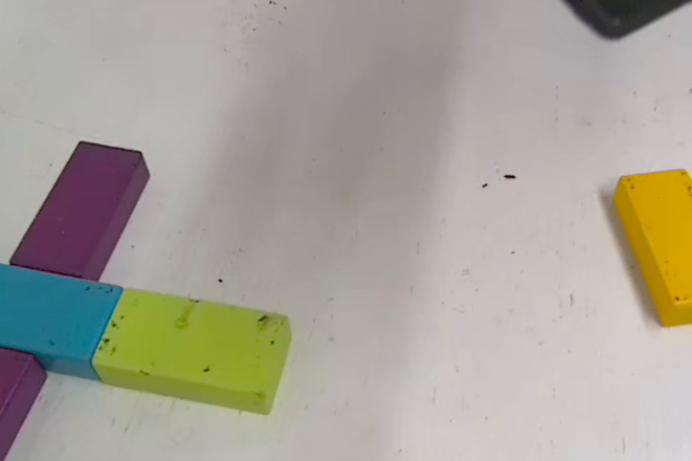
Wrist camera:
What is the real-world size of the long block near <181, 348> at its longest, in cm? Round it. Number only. 6
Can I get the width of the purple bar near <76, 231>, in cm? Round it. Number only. 3
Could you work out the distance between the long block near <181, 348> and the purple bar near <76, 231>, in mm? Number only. 68
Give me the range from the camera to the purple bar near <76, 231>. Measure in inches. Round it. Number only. 11
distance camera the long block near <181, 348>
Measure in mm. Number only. 240
